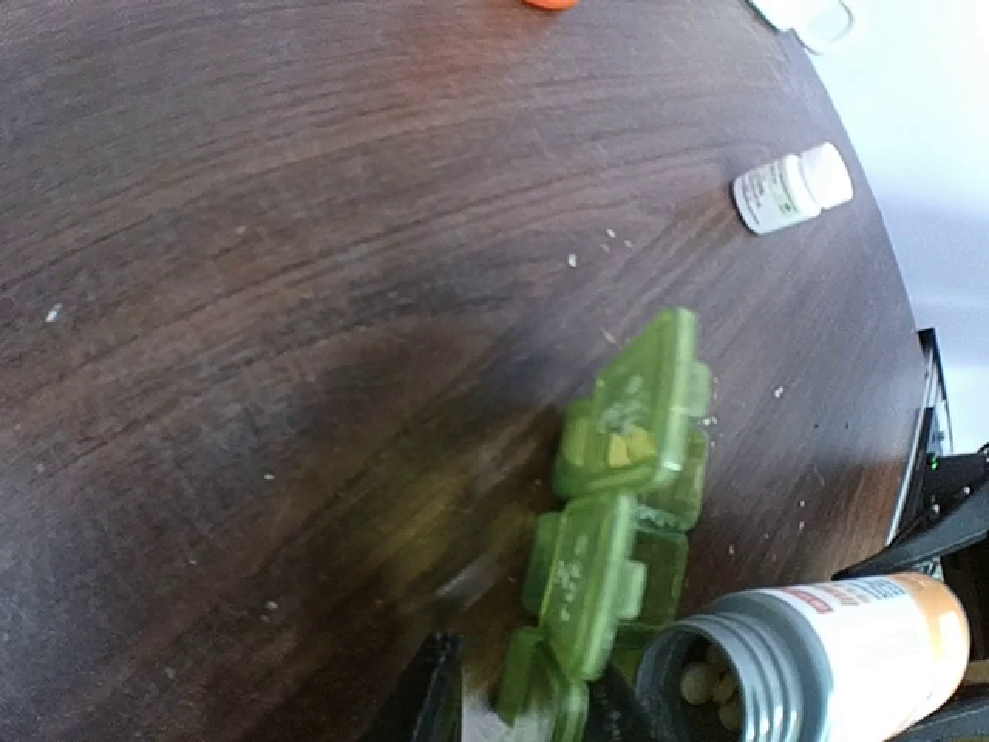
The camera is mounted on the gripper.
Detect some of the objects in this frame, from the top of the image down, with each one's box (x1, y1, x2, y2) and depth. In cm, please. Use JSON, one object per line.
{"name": "small white bottle", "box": [732, 142, 853, 235], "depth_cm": 18.7}
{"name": "white plastic object", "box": [637, 574, 970, 742], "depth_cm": 8.6}

